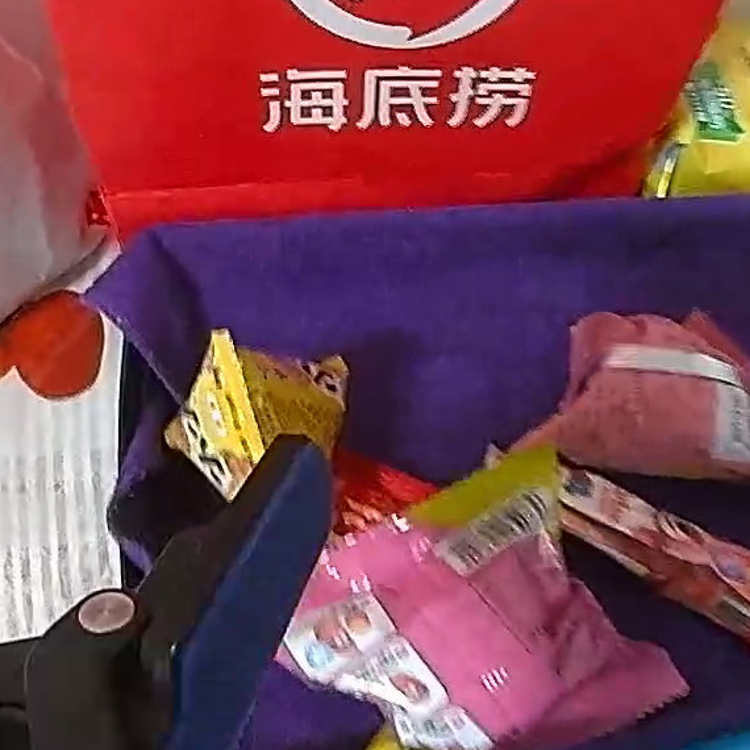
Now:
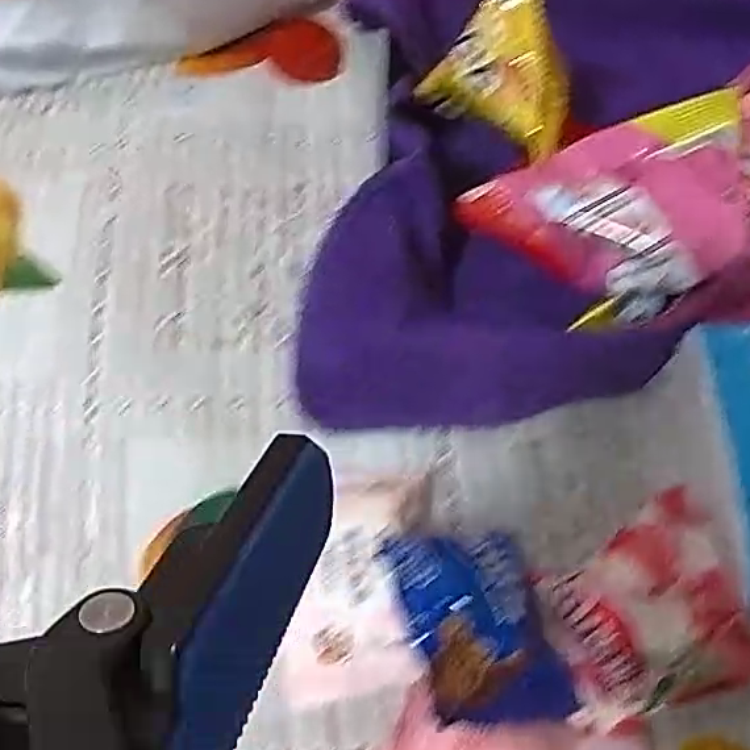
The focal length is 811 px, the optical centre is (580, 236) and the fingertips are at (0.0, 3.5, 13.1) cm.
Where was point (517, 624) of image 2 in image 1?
out of view
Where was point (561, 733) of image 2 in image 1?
out of view
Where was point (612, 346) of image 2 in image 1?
out of view
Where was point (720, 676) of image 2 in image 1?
out of view
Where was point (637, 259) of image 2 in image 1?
[417, 724]
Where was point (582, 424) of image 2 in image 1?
out of view
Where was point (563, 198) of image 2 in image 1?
[320, 649]
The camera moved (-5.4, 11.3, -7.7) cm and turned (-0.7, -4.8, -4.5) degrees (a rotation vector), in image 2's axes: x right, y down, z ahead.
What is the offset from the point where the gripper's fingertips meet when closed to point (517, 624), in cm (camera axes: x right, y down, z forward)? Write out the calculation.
Same point in image 1: out of view, so can't triangulate
Depth by eye ≈ 21.0 cm
Right of the camera ≈ -1.8 cm
Down from the camera ≈ 11.0 cm
Offset = (right, down, depth) − fingertips = (-1.8, 11.0, 21.0) − (0.0, 3.5, 13.1) = (-1.8, 7.5, 7.9) cm
Is that point where the fingertips would close? no
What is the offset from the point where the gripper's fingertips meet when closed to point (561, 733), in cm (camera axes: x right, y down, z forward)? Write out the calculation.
Same point in image 1: out of view, so can't triangulate
Depth by eye ≈ 19.9 cm
Right of the camera ≈ -0.6 cm
Down from the camera ≈ 14.1 cm
Offset = (right, down, depth) − fingertips = (-0.6, 14.1, 19.9) − (0.0, 3.5, 13.1) = (-0.6, 10.6, 6.8) cm
Is that point where the fingertips would close? no
